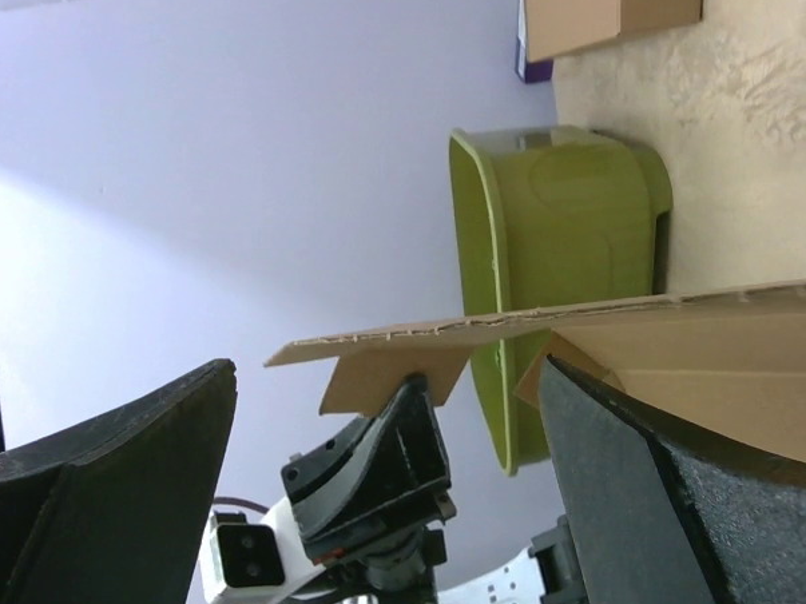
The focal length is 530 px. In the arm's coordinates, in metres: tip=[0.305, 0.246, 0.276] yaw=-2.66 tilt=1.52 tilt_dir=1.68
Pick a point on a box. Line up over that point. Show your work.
Box: pixel (576, 10)
Going straight down, the gripper lands: right of the image
Gap right in the image ≈ -0.069 m
Gap up in the image ≈ -0.406 m
Image right, in the arm's axes = (cos(yaw), sin(yaw)) = (cos(-2.66), sin(-2.66)) = (-0.886, -0.463)
Image up, in the arm's axes = (-sin(yaw), cos(yaw)) = (0.463, -0.886)
Move = gap right × image right + gap up × image up = -0.069 × (-0.886, -0.463) + (-0.406) × (0.463, -0.886) = (-0.127, 0.392) m
New position = tip + move = (0.305, 0.246) + (-0.127, 0.392) = (0.178, 0.638) m
Distance to move = √((-0.127)² + 0.392²) = 0.412 m
Already lined up (within 0.02 m)? 0.412 ≥ 0.02, so no
